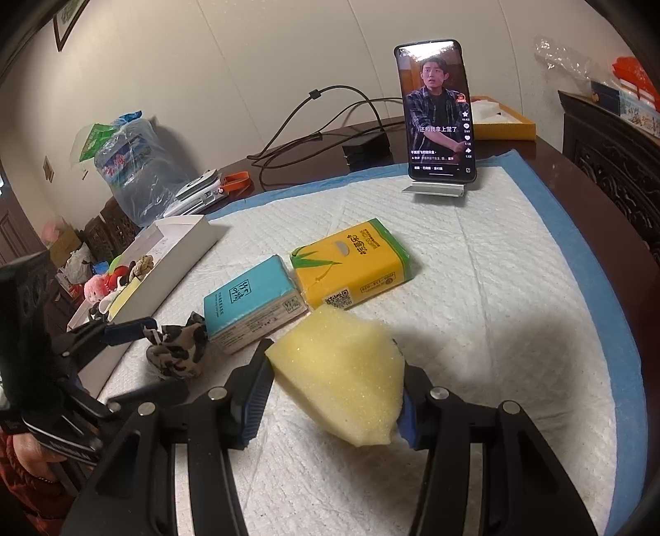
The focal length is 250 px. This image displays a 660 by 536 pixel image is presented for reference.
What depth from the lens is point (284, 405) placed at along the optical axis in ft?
0.446

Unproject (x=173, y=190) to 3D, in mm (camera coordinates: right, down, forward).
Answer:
(-528, -304, 722)

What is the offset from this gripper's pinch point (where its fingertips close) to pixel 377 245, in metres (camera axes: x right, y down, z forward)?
(0.032, -0.059, 0.039)

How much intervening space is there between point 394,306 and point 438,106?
0.669 feet

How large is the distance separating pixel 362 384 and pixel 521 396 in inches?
3.59

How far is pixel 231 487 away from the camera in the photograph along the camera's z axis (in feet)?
0.139

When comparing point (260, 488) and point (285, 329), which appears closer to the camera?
point (260, 488)

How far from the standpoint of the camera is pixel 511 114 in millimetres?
314

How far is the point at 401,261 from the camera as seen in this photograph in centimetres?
15.7

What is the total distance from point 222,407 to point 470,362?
0.121m

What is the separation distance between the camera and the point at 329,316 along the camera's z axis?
0.107m

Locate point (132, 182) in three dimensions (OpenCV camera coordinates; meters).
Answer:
(-0.655, -0.324, 0.620)

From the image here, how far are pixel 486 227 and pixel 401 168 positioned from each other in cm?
15.5

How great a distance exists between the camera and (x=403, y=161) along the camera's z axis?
31.5cm

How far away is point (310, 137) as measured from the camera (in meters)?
0.609

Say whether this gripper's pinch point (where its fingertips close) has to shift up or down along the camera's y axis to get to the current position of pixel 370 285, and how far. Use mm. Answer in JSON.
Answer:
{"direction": "up", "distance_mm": 33}

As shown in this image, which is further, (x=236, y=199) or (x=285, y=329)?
(x=236, y=199)

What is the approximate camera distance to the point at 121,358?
0.733ft

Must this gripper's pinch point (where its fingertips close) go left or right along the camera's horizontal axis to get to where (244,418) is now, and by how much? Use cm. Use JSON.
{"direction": "left", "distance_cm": 2.7}

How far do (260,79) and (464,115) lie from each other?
2.081 feet

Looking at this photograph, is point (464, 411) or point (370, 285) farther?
point (370, 285)

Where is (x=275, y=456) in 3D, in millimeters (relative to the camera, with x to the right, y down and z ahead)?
(-29, 99, 115)

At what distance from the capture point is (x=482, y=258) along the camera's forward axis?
0.161 metres

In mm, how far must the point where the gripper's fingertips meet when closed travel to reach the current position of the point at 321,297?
38

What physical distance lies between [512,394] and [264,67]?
32.25 inches

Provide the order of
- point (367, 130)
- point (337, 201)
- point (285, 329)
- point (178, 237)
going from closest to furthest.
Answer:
point (285, 329), point (337, 201), point (178, 237), point (367, 130)

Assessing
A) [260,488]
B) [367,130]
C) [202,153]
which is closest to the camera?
[260,488]
